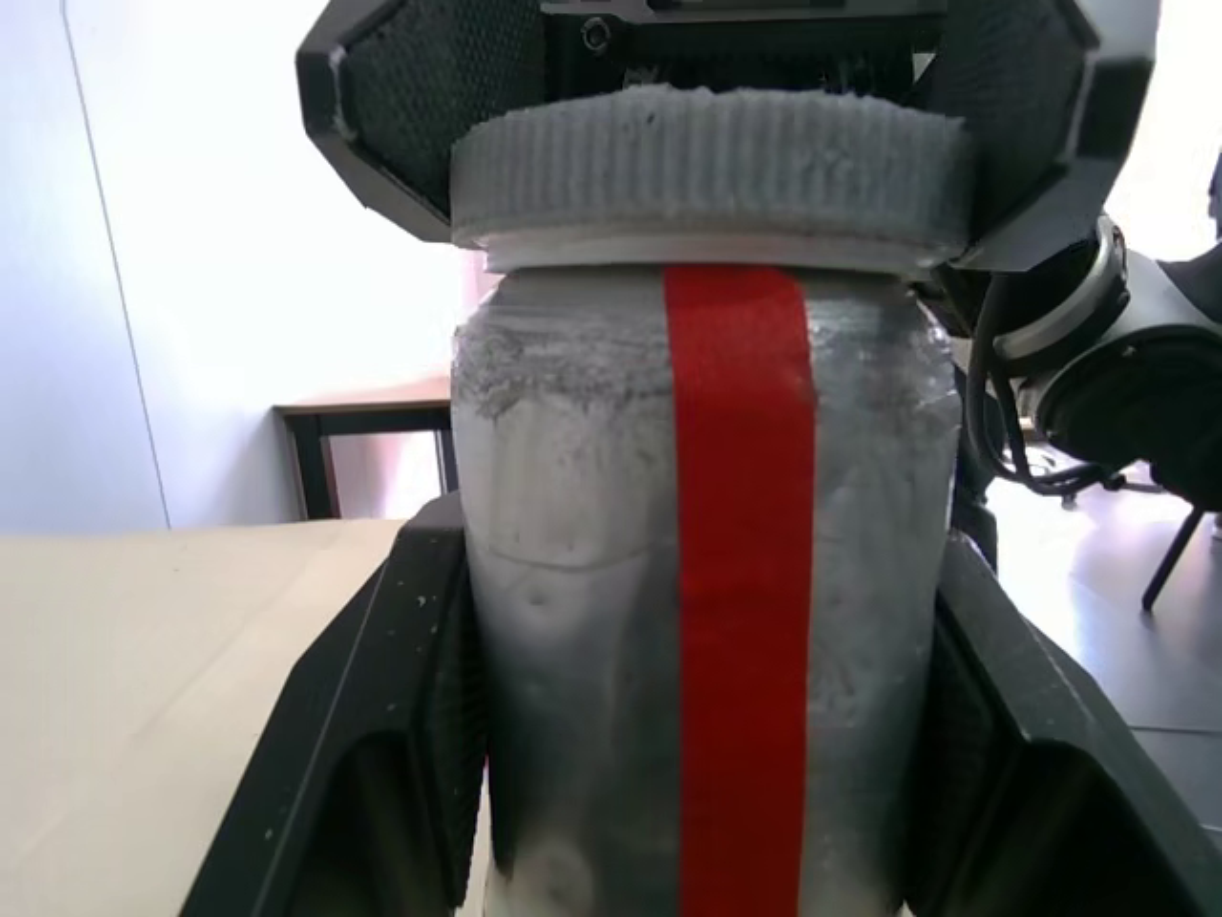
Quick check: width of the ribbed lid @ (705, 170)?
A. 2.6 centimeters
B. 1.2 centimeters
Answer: B
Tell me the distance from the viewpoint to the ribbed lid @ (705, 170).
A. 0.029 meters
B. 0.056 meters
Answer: B
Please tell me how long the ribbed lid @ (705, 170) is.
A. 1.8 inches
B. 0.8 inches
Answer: A
